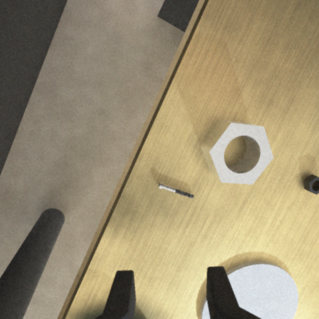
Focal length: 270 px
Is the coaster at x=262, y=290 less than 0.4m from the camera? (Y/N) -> Y.
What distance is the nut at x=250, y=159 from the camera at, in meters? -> 0.184m.
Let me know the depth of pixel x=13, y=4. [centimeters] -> 59.8cm.
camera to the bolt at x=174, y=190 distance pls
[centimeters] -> 18.9cm.
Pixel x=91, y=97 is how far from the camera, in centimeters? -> 101.0cm.
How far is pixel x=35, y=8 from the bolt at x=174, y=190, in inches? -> 29.0in.
